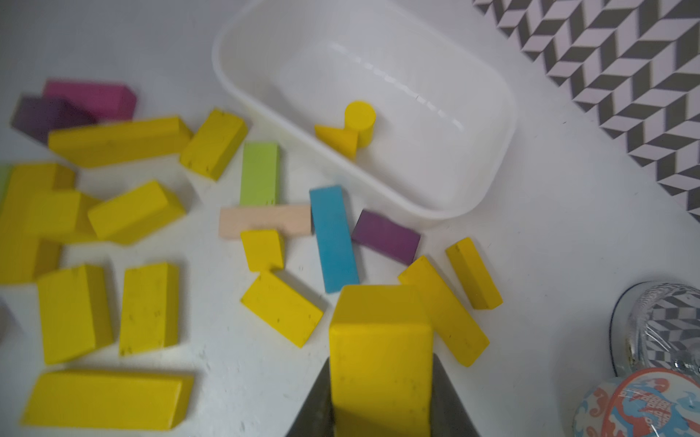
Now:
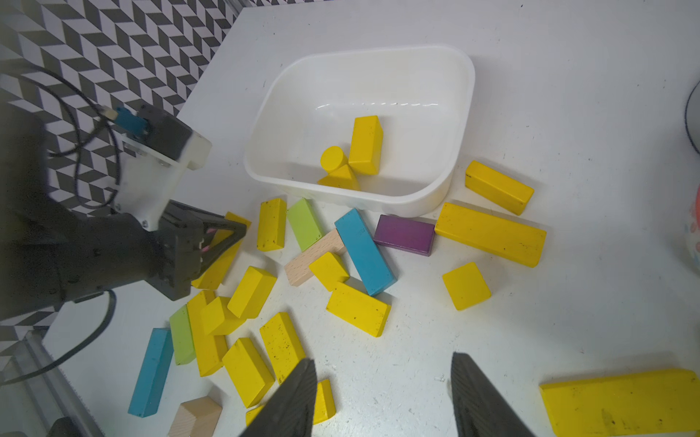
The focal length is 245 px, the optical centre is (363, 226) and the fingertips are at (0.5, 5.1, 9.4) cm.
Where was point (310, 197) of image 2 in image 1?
[283, 146]
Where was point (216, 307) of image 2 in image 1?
[66, 204]
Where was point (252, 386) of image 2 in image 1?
[71, 341]
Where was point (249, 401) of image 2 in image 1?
[56, 358]
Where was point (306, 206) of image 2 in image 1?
[274, 153]
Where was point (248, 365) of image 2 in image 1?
[80, 307]
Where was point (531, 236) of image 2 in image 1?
[476, 338]
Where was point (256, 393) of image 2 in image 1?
[73, 352]
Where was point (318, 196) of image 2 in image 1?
[295, 148]
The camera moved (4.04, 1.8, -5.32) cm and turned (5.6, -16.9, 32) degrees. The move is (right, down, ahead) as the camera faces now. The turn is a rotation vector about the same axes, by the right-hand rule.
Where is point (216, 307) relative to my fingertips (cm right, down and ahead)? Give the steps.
In image 1: (66, 204)
Lens distortion: small, but non-square pixels can throw off triangulation
Depth by eye ≈ 28.1 cm
Right of the camera ≈ -17.0 cm
Down from the camera ≈ 8.8 cm
From the fingertips = (right, down, depth) - fingertips = (-17.0, 8.8, 28.1) - (0.5, 5.1, 9.4) = (-17.5, 3.7, 18.7) cm
Between the fingers? no
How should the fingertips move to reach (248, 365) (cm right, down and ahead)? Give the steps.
In image 1: (80, 307)
Lens distortion: small, but non-square pixels can throw off triangulation
Depth by eye ≈ 26.0 cm
Right of the camera ≈ -12.3 cm
Down from the camera ≈ 13.9 cm
From the fingertips = (right, down, depth) - fingertips = (-12.3, 13.9, 26.0) - (0.5, 5.1, 9.4) = (-12.8, 8.8, 16.6) cm
Between the fingers? no
